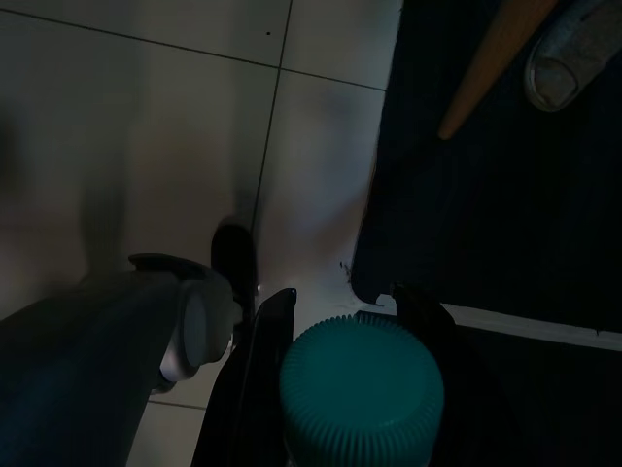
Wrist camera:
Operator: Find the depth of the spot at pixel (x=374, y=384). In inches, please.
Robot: 2.6
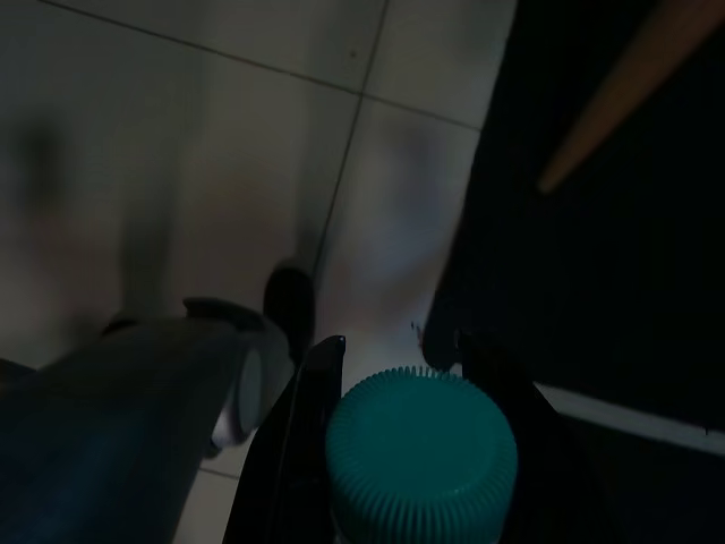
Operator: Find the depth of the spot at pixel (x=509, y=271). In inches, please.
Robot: 24.0
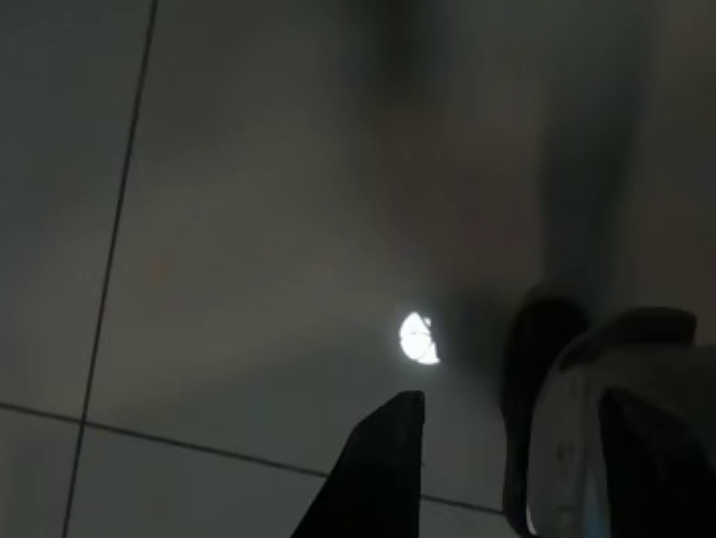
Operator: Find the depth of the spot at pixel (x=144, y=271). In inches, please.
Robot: 24.4
